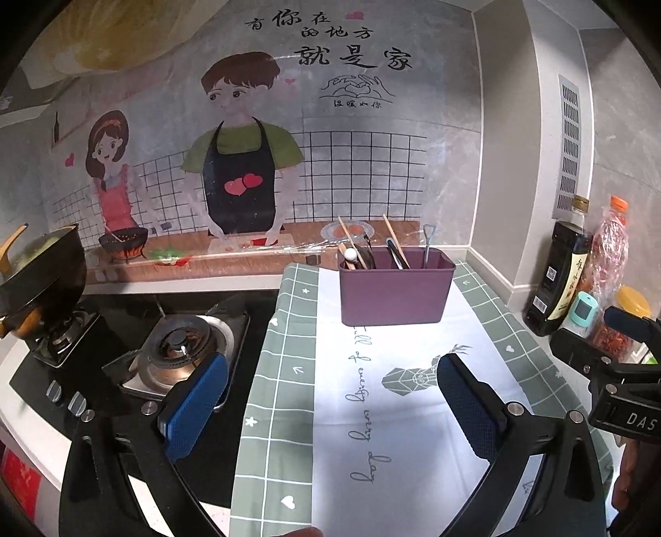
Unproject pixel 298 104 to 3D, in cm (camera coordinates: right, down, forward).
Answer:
(-6.5, -34.6, 41.3)

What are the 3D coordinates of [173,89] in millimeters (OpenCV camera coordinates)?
(-348, -418, 358)

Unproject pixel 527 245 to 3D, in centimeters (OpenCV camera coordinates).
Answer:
(36.6, -6.3, 36.8)

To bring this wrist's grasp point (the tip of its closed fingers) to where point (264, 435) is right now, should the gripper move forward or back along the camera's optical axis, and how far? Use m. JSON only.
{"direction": "forward", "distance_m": 0.106}

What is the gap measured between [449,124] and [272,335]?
0.55 m

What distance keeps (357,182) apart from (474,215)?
0.30 m

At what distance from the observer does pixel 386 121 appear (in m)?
0.44

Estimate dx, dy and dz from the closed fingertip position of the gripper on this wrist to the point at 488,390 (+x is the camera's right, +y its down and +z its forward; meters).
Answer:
(0.057, 0.006, -0.058)

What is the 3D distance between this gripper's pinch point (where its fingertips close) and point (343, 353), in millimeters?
256

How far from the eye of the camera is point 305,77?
0.38m

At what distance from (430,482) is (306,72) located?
0.67 metres

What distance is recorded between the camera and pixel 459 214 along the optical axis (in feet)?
1.78

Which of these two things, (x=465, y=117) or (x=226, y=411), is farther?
(x=465, y=117)

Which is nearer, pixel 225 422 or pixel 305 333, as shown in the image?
pixel 225 422

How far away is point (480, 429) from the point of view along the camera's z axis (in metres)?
0.07

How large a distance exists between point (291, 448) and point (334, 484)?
0.203 feet

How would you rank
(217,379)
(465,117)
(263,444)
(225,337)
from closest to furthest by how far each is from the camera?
(217,379) < (263,444) < (225,337) < (465,117)

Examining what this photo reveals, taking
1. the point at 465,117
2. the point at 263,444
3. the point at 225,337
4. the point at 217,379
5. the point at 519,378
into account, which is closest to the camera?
the point at 217,379

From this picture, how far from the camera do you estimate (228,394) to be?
11.63 inches

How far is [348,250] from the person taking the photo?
0.42 metres

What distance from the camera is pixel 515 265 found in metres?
0.40

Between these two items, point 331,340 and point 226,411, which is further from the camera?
point 331,340

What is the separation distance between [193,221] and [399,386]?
1.784 feet

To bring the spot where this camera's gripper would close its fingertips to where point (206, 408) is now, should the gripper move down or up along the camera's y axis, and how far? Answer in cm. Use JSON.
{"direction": "down", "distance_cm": 1.7}

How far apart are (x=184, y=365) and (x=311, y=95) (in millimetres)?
524

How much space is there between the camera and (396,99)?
0.41 m

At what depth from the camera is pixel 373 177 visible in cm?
49.7
